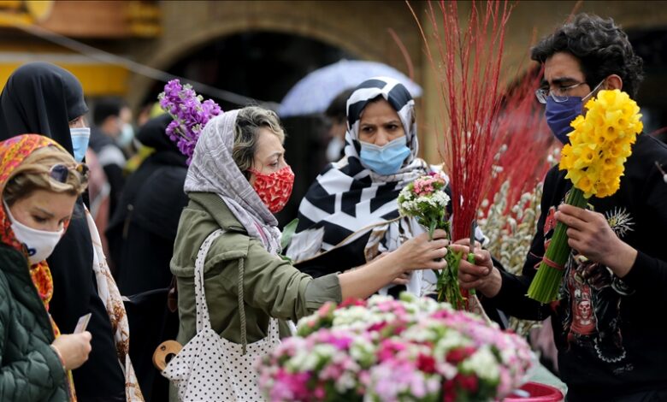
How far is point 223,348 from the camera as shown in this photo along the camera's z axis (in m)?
6.22

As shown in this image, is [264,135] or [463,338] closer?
[463,338]

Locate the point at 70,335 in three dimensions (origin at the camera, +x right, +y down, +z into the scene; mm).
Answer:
(-690, 353, 5449)

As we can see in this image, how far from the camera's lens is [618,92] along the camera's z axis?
5473 millimetres

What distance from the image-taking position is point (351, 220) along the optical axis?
7855mm

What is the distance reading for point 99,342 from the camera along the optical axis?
20.9ft

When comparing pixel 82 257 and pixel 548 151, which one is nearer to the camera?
pixel 82 257

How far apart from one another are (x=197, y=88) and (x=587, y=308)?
20964mm

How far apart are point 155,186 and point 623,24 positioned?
11948mm

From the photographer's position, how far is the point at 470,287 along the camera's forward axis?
6883 millimetres

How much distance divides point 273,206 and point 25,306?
55.5 inches

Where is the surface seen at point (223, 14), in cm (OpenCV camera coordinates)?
(-136, -232, 2577)

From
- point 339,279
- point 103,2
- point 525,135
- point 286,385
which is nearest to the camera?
point 286,385

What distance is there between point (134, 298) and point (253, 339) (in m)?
1.19

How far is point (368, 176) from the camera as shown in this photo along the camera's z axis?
26.3 feet

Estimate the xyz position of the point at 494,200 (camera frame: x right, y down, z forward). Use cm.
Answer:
(72, 0, 930)

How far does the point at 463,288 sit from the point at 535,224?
2.38 metres

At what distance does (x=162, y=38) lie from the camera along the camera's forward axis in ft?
87.1

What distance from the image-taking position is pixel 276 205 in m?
6.61

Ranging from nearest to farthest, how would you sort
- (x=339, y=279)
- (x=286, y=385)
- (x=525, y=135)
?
1. (x=286, y=385)
2. (x=339, y=279)
3. (x=525, y=135)

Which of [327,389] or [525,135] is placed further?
[525,135]

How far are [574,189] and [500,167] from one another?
3518 millimetres

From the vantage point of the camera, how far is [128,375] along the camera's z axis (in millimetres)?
6453
